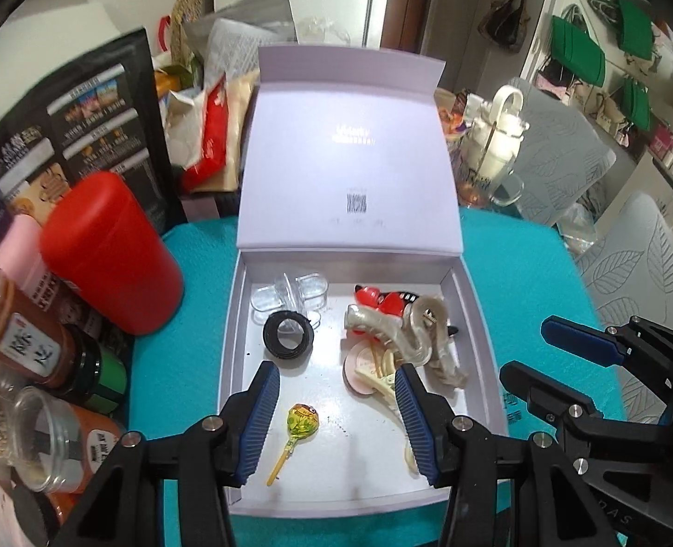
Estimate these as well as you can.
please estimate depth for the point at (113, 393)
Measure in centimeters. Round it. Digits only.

19

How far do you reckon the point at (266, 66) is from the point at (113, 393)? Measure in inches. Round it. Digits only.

15

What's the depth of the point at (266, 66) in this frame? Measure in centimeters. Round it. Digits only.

27

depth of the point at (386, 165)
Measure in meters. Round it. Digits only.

0.28

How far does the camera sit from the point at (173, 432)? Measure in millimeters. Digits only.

199

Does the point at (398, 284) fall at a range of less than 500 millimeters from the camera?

Yes.

